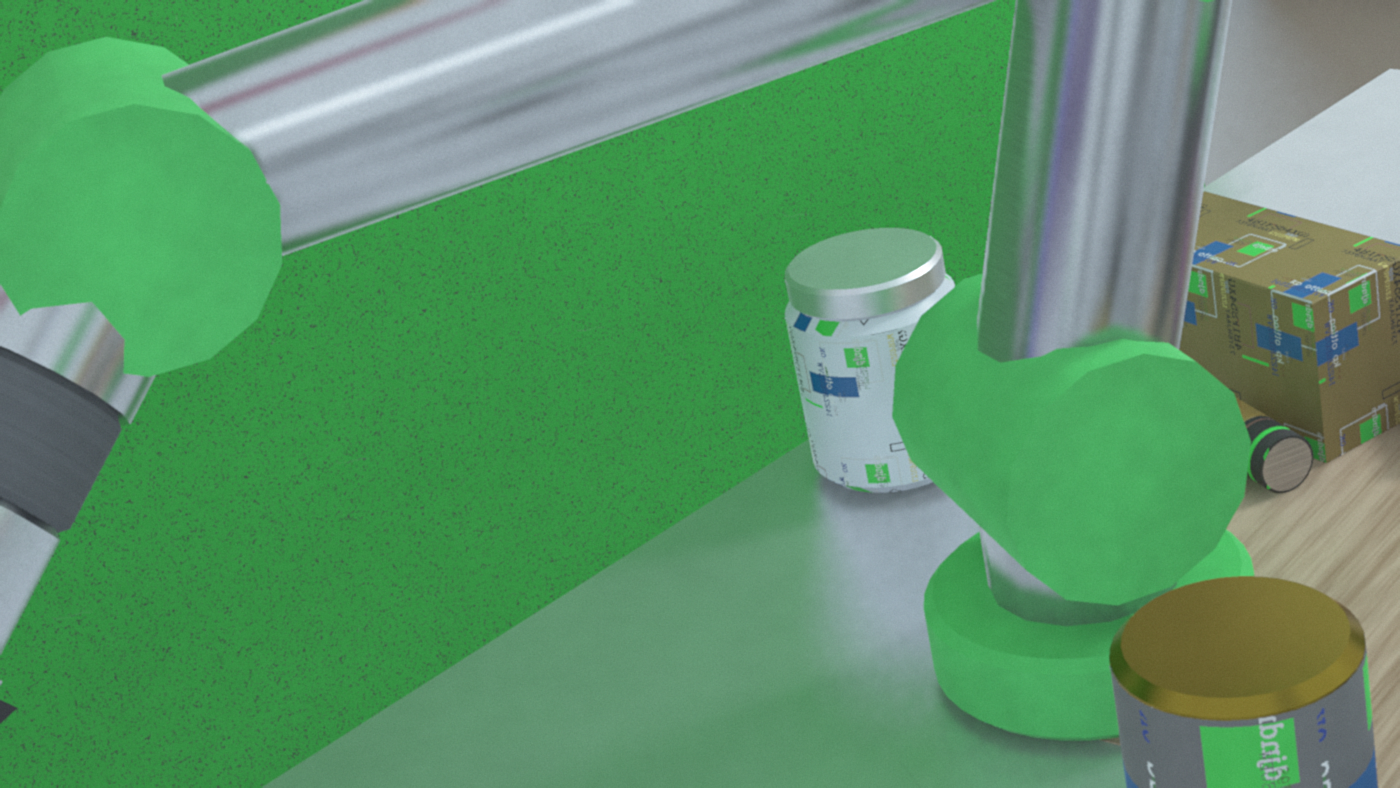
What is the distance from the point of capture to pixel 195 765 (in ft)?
3.564

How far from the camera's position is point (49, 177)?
29.94 inches

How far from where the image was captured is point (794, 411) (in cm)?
132.2

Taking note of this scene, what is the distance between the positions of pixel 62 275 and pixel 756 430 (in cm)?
58.6

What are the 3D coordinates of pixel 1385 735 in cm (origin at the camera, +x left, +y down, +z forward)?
(-23.8, 11.8, 81.5)

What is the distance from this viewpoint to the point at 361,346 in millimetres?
1107

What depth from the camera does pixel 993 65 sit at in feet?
4.546

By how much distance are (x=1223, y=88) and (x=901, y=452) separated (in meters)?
2.891

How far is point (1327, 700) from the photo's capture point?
66.3cm

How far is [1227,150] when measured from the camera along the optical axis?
352.8 centimetres

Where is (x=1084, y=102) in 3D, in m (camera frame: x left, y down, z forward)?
(-0.128, -0.097, 0.781)

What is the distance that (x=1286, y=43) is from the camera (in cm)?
390.7

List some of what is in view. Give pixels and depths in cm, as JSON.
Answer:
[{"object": "jar", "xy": [859, 347], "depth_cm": 100.9}]

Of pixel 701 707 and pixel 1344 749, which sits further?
pixel 701 707

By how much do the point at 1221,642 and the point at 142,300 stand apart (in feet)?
1.204

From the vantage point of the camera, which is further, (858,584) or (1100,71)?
(858,584)

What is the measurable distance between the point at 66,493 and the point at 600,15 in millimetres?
238

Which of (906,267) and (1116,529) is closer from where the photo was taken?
(1116,529)
